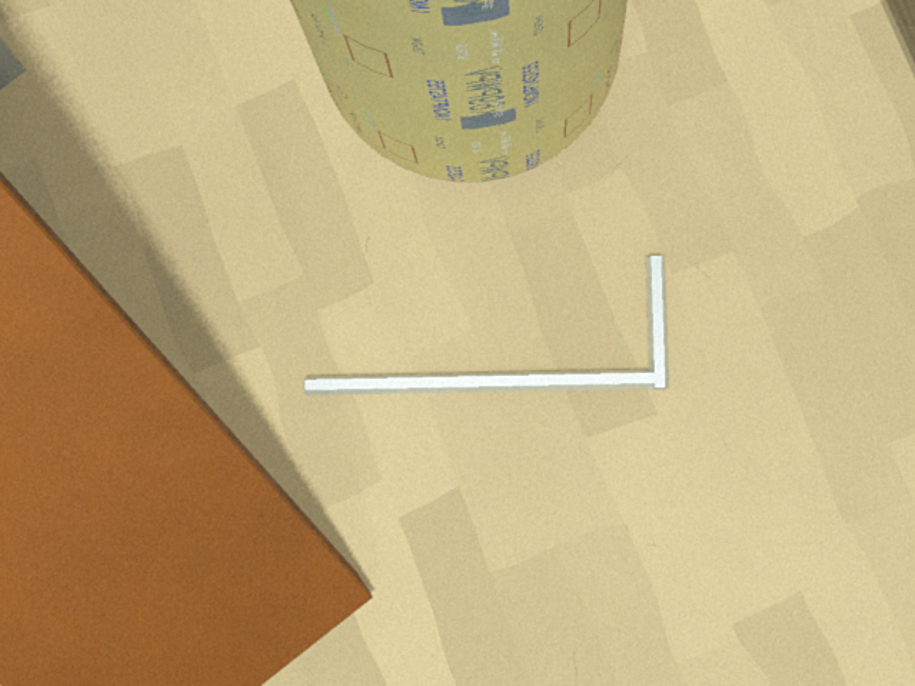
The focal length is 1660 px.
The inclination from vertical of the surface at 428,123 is 0 deg.
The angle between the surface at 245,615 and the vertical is 44 deg.
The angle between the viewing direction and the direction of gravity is 9 deg.
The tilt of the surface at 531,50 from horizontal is 90 deg.
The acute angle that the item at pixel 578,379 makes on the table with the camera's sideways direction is 1 deg.
